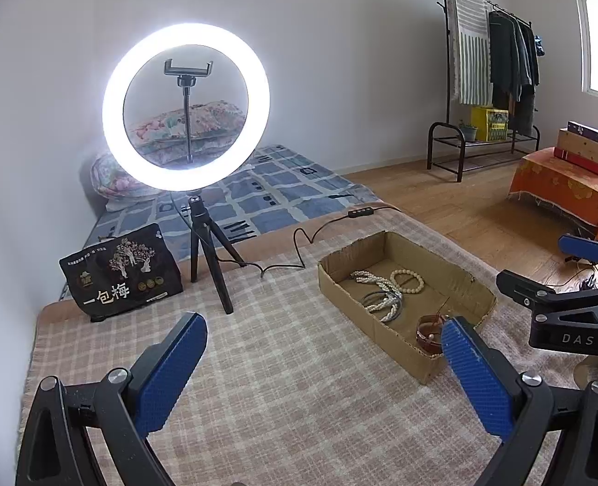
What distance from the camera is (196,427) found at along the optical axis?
0.971ft

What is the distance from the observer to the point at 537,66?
141.3cm

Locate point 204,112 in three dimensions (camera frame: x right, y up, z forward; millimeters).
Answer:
(-396, 528, 1036)

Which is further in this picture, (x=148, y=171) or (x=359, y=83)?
(x=359, y=83)

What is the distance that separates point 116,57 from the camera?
3.468ft

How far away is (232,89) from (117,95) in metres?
1.338

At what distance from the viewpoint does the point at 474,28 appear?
1.331 metres

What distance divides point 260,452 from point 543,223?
5.600ft

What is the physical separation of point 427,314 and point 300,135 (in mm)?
1562

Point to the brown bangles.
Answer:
(429,335)

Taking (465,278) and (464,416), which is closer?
(464,416)

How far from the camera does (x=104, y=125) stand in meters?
0.310

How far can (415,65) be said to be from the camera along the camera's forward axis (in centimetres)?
174.9

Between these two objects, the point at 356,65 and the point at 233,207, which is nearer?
the point at 233,207

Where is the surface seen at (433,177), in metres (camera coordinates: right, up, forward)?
(0.954, 0.468, 1.829)

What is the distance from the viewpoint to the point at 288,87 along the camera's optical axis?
1552 mm

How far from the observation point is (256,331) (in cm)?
43.8

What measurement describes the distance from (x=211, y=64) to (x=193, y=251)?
33.6 centimetres
